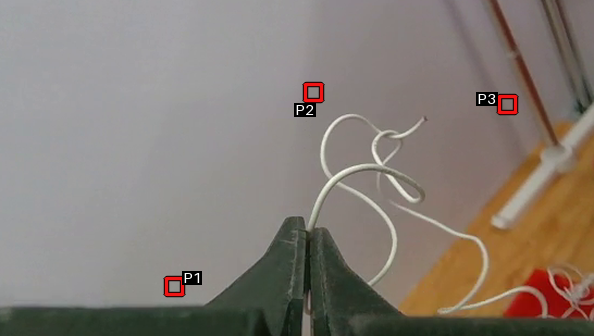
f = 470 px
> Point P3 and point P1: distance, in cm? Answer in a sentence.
That's roughly 67.2cm.
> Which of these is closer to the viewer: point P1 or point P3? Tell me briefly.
Point P1, it seems.
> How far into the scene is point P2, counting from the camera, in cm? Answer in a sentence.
It's about 68.5cm away.
